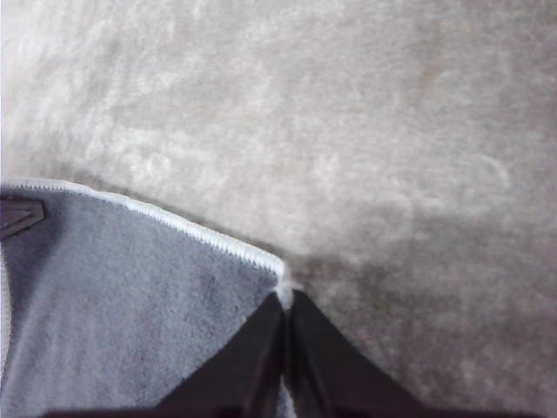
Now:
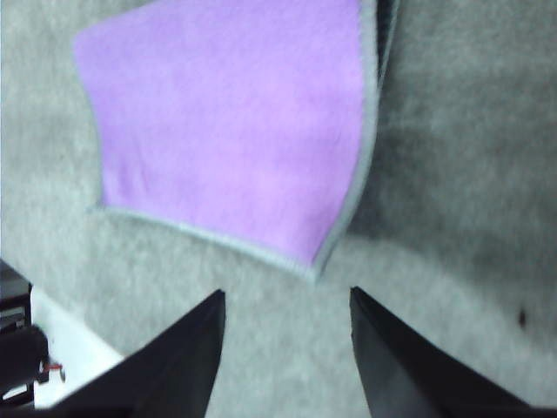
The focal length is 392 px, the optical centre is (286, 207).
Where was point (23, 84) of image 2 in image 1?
out of view
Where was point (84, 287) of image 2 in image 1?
out of view
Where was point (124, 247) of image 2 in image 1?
out of view
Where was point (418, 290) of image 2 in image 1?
out of view
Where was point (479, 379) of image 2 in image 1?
on the gripper
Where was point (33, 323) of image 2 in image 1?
out of view
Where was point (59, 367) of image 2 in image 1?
out of view
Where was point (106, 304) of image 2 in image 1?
out of view
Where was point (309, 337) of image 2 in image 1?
out of view
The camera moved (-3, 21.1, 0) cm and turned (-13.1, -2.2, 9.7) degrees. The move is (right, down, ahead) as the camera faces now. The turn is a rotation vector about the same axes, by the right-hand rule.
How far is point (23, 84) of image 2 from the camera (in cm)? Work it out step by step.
Match in image 1: out of view, so can't triangulate
Estimated depth: about 42.4 cm
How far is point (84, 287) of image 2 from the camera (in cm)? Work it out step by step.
Match in image 1: out of view, so can't triangulate
Estimated depth: about 36.5 cm
